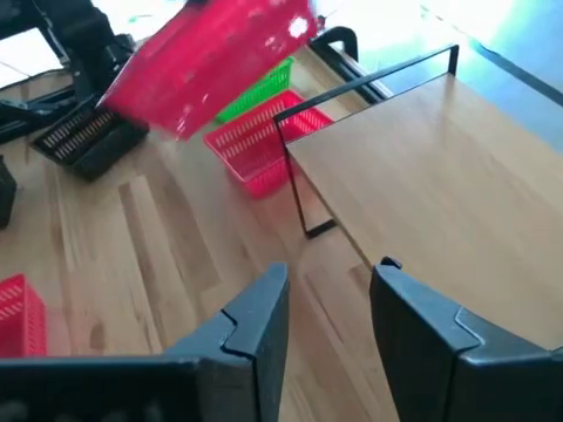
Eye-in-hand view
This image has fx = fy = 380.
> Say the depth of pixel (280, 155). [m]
about 0.586 meters
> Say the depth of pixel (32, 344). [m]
about 0.407 meters
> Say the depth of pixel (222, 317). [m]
about 0.071 meters
